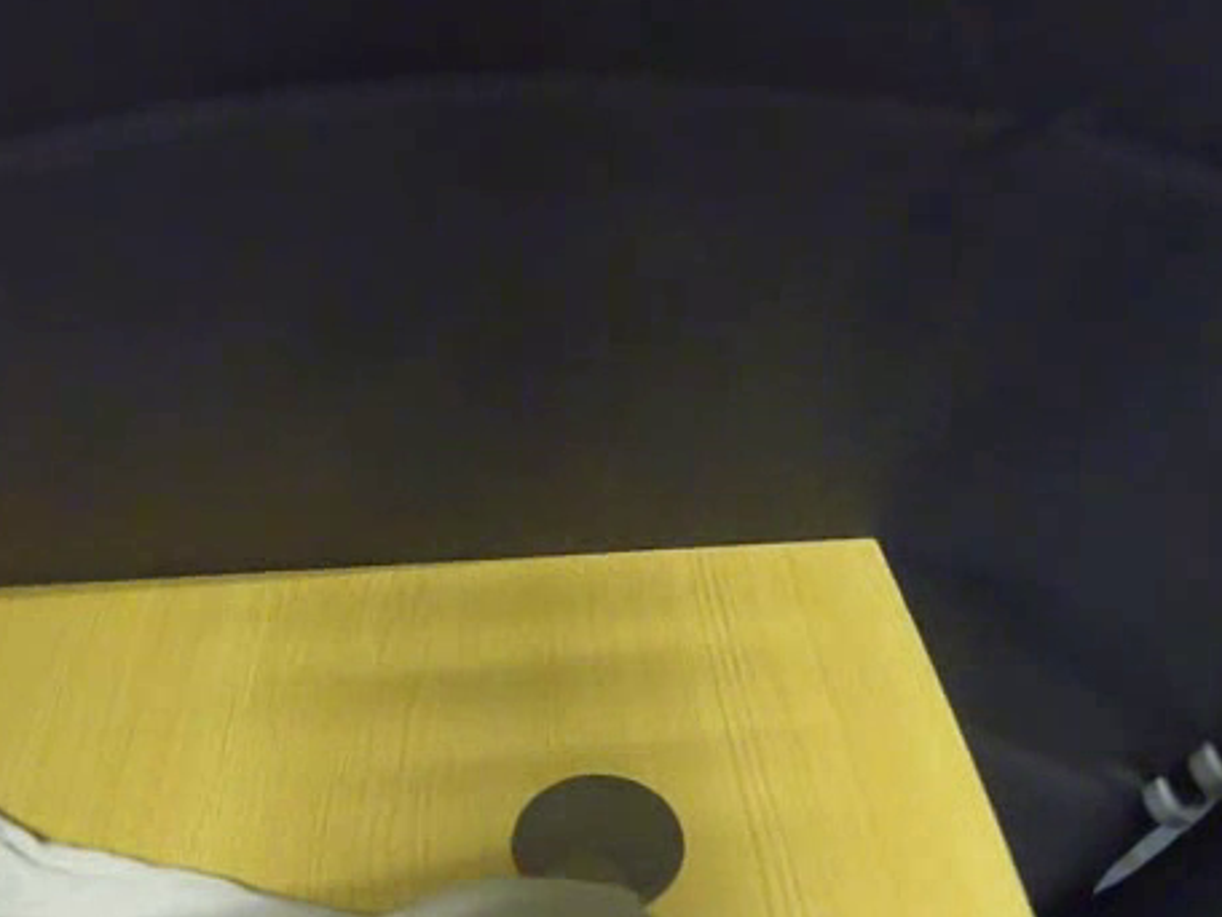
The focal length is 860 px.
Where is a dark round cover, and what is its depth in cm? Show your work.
Location: (596, 835)
Edge pixels: (517, 814), (685, 848)
Size in the image = √((685 - 517)² + (848 - 814)²) = 171 px
Real size ≈ 5.8 cm
Depth = focal length × real size / size in the image = 860 × 5.8 / 171 = 29.2 cm
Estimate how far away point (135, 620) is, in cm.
32.8
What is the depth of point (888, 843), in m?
0.278
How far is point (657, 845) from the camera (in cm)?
27.4
